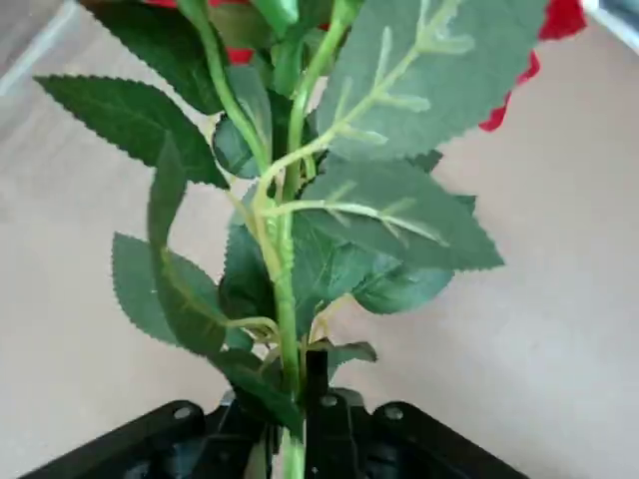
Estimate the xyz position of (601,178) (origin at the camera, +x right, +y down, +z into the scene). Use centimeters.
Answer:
(29.5, -7.1, 40.4)

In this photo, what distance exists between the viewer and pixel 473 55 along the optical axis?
70 millimetres

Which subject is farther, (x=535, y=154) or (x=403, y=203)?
(x=535, y=154)

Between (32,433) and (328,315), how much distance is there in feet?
1.182

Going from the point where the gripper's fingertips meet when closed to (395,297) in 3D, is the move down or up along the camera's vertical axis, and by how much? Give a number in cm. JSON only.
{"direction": "up", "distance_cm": 3.2}

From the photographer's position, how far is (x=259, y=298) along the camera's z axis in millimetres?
122

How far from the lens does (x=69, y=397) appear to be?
43.1 cm

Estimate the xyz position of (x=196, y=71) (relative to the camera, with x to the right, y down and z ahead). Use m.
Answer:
(-0.033, -0.046, 0.101)

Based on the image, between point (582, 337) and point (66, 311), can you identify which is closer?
point (582, 337)

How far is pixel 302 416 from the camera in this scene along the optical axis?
119mm

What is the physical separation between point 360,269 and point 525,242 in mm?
349

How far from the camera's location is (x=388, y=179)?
9.1 centimetres

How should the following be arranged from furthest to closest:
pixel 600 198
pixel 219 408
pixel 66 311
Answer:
1. pixel 66 311
2. pixel 600 198
3. pixel 219 408

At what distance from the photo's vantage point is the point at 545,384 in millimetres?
406

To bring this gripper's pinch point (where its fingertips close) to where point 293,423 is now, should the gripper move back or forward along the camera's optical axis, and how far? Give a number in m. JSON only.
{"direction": "back", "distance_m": 0.045}

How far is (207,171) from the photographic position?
0.109 metres

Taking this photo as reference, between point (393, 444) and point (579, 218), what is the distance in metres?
0.408

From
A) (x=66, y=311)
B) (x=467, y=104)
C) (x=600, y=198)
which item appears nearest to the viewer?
(x=467, y=104)

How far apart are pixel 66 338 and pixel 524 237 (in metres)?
0.515

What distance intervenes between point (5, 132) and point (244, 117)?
19.06 inches

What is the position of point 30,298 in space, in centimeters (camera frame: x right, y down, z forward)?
(-32.9, 6.1, 43.4)

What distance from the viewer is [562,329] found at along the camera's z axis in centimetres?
40.6

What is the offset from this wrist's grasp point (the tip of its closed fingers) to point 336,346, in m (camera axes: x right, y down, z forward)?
(0.014, -0.010, -0.002)

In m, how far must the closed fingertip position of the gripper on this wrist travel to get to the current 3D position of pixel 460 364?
0.309

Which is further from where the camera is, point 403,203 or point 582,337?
point 582,337

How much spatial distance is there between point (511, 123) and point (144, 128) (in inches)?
16.03

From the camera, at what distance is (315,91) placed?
0.098m
